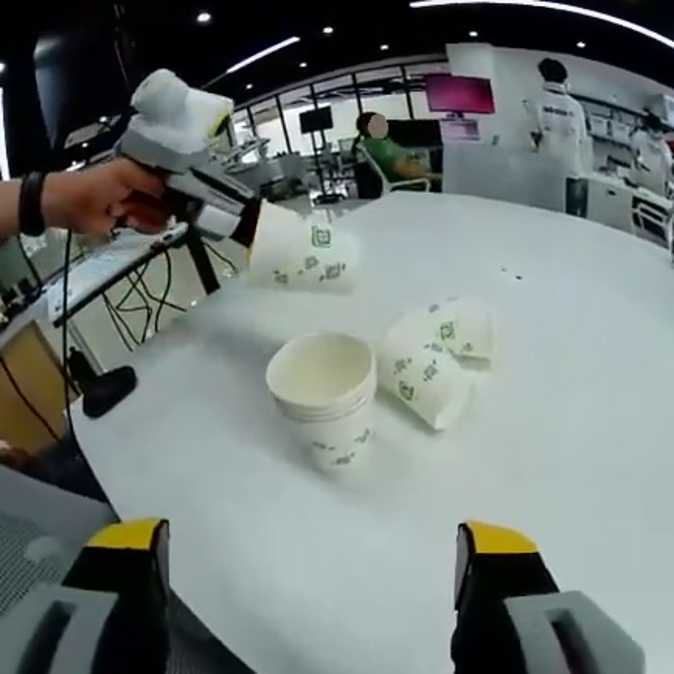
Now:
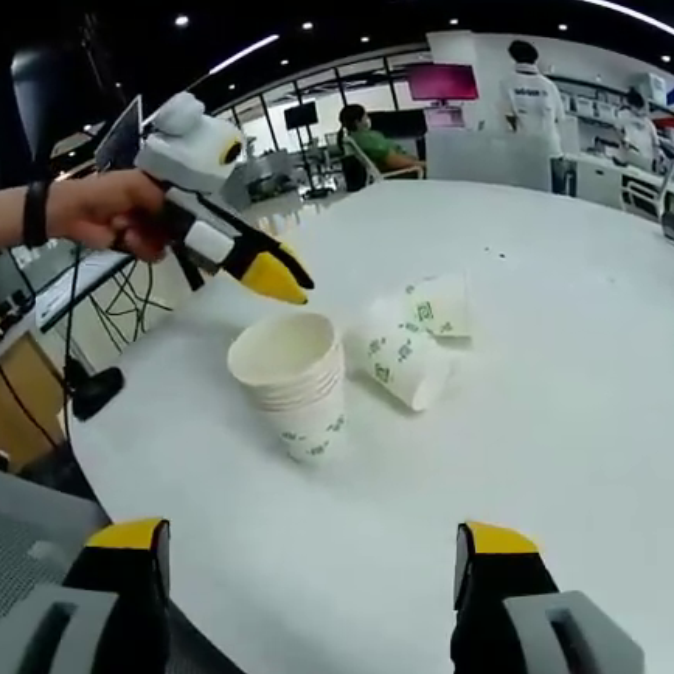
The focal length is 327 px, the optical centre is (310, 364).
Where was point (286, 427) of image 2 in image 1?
[316, 438]
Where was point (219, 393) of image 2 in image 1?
[238, 400]
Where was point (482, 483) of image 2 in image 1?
[497, 501]
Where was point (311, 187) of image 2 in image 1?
[322, 192]
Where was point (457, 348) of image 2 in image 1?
[476, 369]
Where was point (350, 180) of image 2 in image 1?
[362, 188]
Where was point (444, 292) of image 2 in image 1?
[467, 314]
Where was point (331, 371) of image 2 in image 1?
[365, 389]
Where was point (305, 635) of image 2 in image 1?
[325, 644]
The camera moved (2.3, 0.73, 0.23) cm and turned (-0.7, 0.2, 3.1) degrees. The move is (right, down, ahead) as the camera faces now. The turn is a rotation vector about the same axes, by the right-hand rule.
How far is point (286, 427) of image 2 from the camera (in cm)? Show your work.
In image 1: (316, 438)
Lens distortion: small
Without the rotation = (316, 438) rotated by (0.7, -0.2, -3.1) degrees = (319, 433)
Shift in x = 319 - 286 = 33 px
Pixels from centre = 319 - 310 = 9 px
Depth = (focal length · move right - pixels from centre · move ahead) / shift = (327 · 2.3 - 9 · 0.23) / 33 = (752.1 - 2.07) / 33 = 750.03 / 33 = 22.7 cm
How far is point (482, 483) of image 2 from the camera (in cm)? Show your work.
In image 1: (497, 501)
Lens distortion: too large to triangulate
Estimated depth ≈ 20.7 cm
